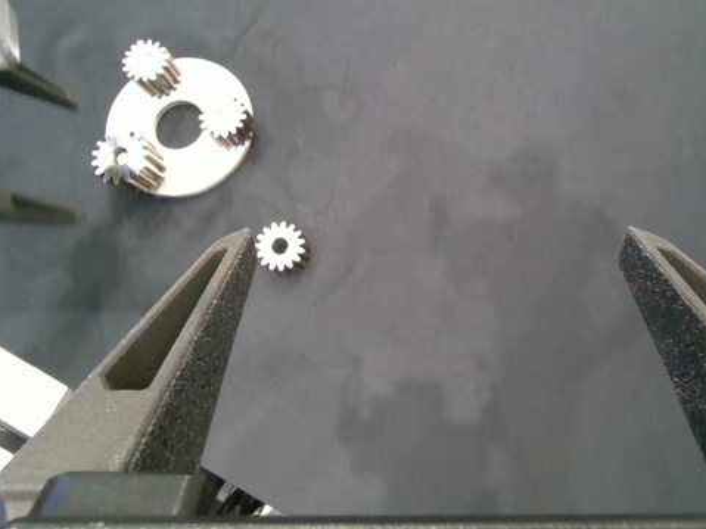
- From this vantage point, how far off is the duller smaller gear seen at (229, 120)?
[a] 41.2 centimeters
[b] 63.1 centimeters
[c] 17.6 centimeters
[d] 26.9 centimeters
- [a]
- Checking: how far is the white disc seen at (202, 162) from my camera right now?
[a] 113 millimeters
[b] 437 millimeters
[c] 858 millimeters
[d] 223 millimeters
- [b]
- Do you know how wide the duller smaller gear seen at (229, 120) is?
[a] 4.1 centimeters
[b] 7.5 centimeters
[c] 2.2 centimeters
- [a]
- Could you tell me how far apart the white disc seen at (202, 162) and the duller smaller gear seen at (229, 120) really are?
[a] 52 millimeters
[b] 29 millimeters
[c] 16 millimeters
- [a]
